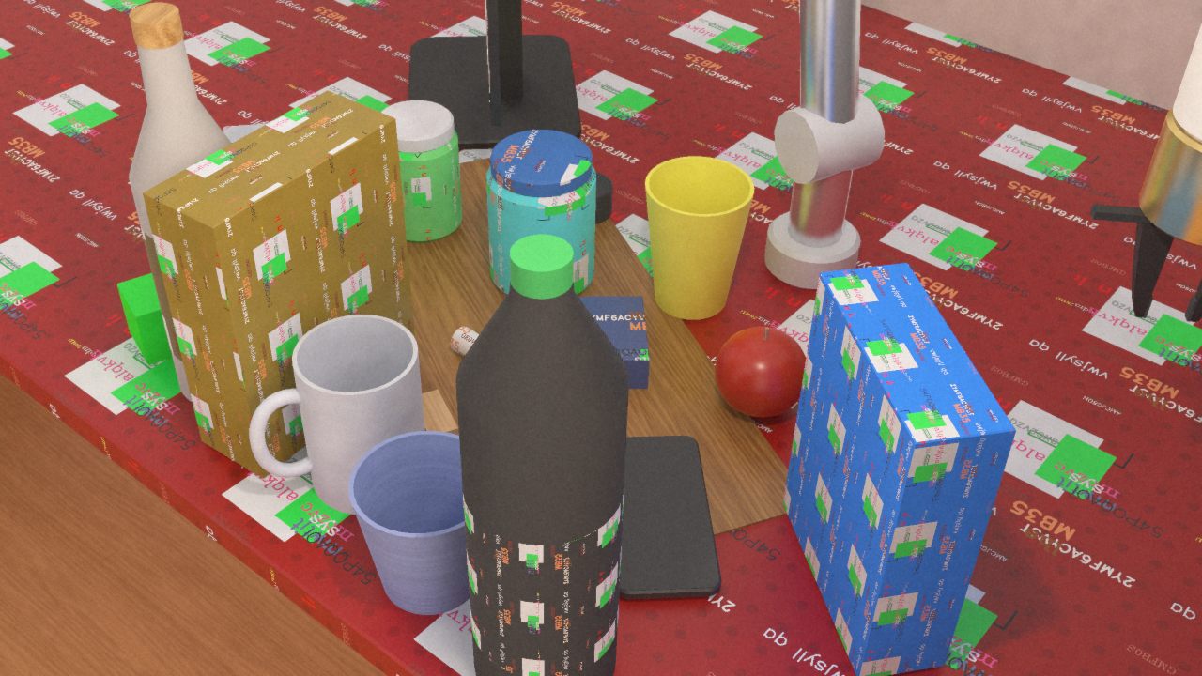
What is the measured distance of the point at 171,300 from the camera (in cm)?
87.1

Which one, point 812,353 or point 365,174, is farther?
point 365,174

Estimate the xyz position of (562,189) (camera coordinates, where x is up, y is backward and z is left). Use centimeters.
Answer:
(11.5, -102.0, 2.9)

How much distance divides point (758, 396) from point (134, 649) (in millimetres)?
1105

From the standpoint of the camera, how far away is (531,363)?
630 mm

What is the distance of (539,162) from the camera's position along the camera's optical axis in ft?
3.389

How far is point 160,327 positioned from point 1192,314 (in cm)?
72.5

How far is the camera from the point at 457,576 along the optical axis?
82.2 centimetres

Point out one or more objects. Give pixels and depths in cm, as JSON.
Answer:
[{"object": "cup", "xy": [415, 502], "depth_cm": 86.9}, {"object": "bottle", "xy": [543, 475], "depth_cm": 65.4}]

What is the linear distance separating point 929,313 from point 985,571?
21.8cm

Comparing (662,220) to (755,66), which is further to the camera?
(755,66)

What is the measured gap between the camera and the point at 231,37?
144.3cm

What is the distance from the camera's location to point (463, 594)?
2.767 feet

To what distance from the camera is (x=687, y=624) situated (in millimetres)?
842

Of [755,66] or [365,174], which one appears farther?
[755,66]

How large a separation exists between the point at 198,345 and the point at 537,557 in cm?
32.1

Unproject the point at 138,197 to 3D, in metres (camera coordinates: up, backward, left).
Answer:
(0.094, -0.880, 0.308)

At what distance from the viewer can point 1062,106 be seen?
1.365 metres
